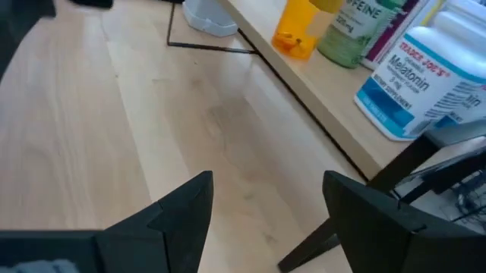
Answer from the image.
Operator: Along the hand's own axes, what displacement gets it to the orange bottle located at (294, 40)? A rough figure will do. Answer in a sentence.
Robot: I can touch the orange bottle located at (294, 40) with my fingertips by moving 31 millimetres right, 60 millimetres up and 126 millimetres forward.
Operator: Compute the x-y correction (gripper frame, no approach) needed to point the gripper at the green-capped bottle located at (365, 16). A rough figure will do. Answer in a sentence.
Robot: The in-plane displacement from the gripper axis to the green-capped bottle located at (365, 16) amounts to 93 millimetres right and 80 millimetres up.
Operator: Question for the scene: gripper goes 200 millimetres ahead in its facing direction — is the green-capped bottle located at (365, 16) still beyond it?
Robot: no
